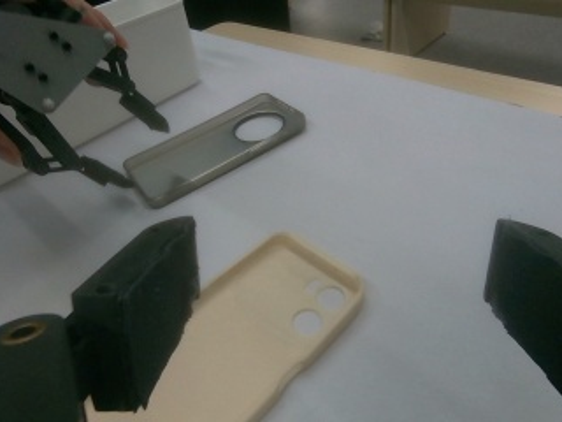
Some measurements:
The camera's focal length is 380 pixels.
Which object has the greater depth, the spot at 79,180 or the spot at 209,403?
That's the spot at 79,180.

the spot at 489,319 further from lens than the spot at 540,90
no

How far away does the matte cream case @ 260,343 sit from the point where this was shot?
I'd say 21.7 centimeters.

Depth of the spot at 146,25 from the viewer?
I'd estimate 40.7 centimeters.

The matte cream case @ 260,343 is how far from the spot at 209,403?
Around 3.9 centimeters.

I want to know how far the spot at 6,150 is from the camera.
I'd estimate 25.1 centimeters.

Camera-to-spot at 540,285 range?
Close to 7.5 centimeters.

